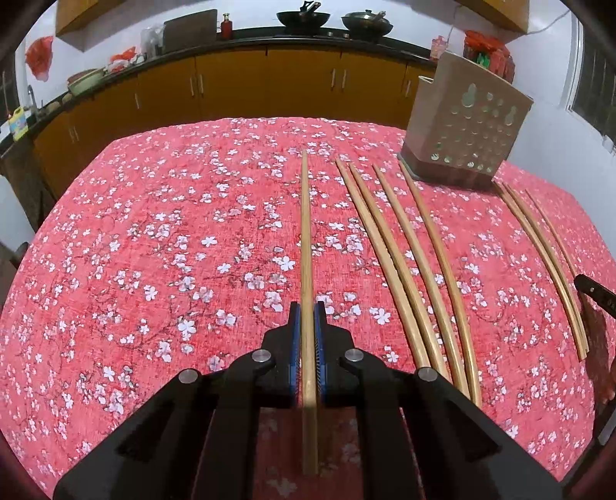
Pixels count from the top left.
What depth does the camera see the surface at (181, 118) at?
108.4 cm

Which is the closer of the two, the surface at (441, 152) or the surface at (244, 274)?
The surface at (244, 274)

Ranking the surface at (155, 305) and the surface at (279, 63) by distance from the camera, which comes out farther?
The surface at (279, 63)

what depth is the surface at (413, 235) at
16.9 cm

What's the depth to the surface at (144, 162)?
23.2 cm

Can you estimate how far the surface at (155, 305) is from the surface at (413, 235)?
18.8 cm

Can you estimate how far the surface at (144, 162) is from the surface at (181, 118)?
119.8 cm

